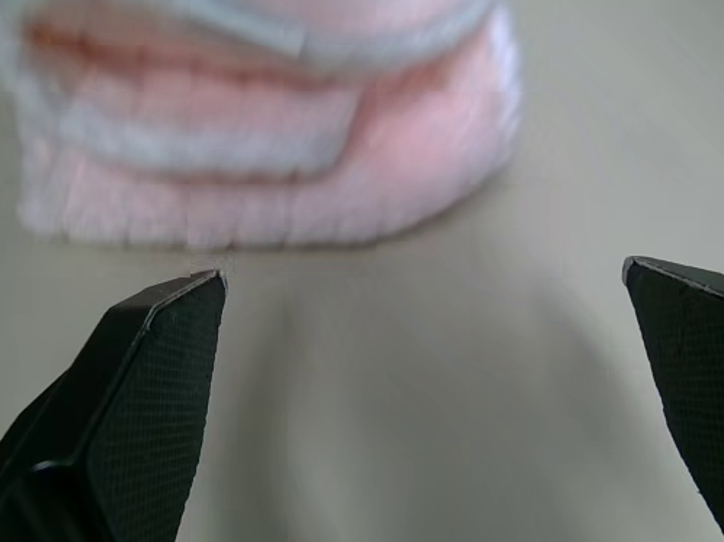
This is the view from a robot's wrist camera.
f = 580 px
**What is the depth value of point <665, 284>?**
about 3.5 inches

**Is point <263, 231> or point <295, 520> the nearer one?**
point <295, 520>

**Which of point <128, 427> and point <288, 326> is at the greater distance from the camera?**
point <288, 326>

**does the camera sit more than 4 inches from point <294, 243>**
yep

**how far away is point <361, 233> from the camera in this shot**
about 6.1 inches

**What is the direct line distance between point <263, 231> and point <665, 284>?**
about 3.7 inches

